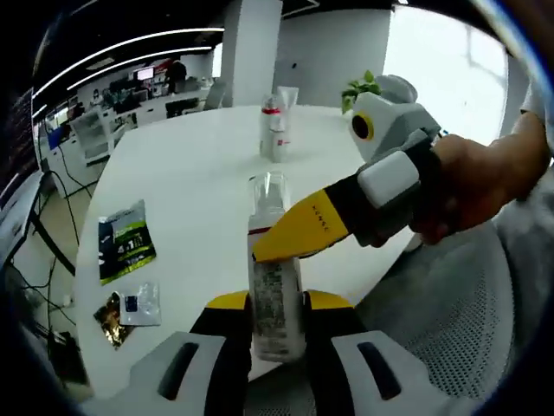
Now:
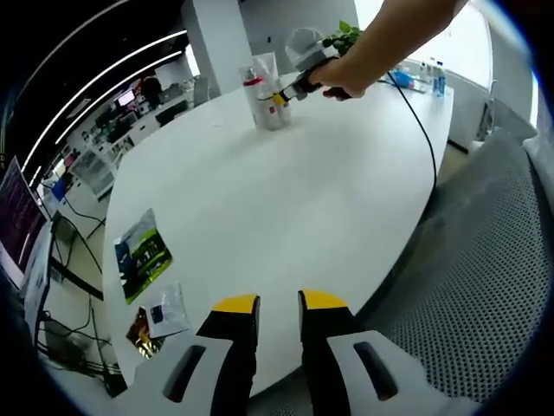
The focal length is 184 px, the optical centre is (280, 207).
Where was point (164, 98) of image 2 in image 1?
[179, 88]
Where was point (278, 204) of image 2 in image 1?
hidden
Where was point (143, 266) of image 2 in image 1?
[124, 254]
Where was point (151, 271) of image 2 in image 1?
[132, 261]
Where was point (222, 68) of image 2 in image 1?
[241, 77]
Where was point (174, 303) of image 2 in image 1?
[150, 298]
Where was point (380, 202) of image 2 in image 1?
[353, 254]
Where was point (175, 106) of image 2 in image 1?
[187, 100]
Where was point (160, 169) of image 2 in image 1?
[159, 162]
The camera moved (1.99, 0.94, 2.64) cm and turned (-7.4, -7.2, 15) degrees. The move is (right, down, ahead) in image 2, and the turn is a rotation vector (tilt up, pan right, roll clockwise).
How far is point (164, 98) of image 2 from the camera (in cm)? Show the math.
Match in image 1: (179, 88)
Lens distortion: too large to triangulate
Estimated depth: about 248.4 cm
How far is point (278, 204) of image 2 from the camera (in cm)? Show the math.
Match in image 1: hidden, so can't triangulate
Estimated depth: about 24.5 cm
